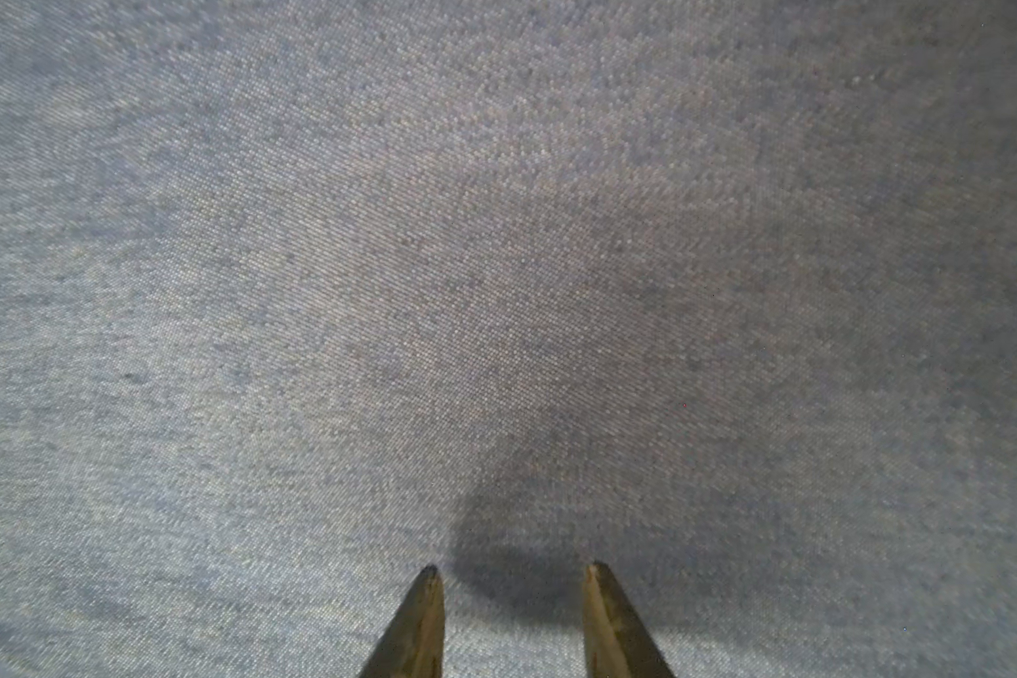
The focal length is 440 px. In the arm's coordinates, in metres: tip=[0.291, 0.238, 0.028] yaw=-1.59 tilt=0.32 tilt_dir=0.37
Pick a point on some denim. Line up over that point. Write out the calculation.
Denim: at (523, 261)
Where the gripper would land: (516, 563)
Offset right in the picture ≈ 0.002 m
Offset up in the picture ≈ 0.065 m
Picture right, in the arm's axes = (cos(yaw), sin(yaw)) = (cos(-1.59), sin(-1.59)) = (-0.019, -1.000)
Picture up, in the arm's axes = (-sin(yaw), cos(yaw)) = (1.000, -0.019)
Move = offset right × picture right + offset up × picture up = 0.002 × (-0.019, -1.000) + 0.065 × (1.000, -0.019) = (0.065, -0.003) m
Target = tip + move = (0.291, 0.238) + (0.065, -0.003) = (0.356, 0.235) m
Distance to move = √(0.065² + (-0.003)²) = 0.065 m
Lined up before moving (within 0.02 m)? 0.065 ≥ 0.02, so no
